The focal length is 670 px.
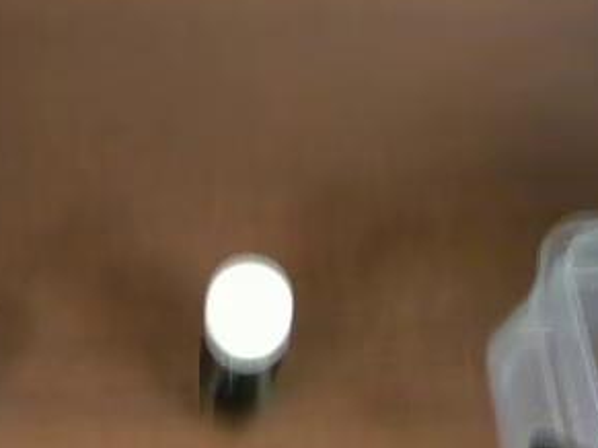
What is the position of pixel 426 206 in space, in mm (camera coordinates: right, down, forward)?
(68, -9, 383)

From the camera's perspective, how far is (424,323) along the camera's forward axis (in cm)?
34.9

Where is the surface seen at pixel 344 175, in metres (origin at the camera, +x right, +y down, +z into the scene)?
(0.024, -0.027, 0.387)

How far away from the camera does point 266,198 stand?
14.75 inches

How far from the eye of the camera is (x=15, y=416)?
302 mm

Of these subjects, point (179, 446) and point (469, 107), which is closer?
point (179, 446)

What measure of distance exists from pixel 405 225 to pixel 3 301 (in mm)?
219

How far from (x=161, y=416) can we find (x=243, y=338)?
0.376ft

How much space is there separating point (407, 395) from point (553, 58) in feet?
0.793

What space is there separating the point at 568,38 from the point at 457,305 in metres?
0.207

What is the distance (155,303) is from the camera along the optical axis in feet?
1.108

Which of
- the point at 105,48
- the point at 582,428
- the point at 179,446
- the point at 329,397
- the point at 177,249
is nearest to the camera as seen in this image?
the point at 582,428

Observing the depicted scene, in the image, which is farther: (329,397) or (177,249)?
(177,249)

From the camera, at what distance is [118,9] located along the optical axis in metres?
0.431

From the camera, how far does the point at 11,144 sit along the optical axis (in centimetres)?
37.3

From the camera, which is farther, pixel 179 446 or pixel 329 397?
pixel 329 397

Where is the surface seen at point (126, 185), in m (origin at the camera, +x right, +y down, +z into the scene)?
(-0.098, -0.021, 0.369)

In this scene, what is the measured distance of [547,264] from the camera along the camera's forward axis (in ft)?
0.861

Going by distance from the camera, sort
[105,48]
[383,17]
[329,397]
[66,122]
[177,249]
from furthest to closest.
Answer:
[383,17], [105,48], [66,122], [177,249], [329,397]

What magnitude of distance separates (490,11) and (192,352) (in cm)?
29.8

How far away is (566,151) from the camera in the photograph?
411 mm

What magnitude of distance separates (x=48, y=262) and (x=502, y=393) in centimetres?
23.9

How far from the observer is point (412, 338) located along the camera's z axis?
34.5cm
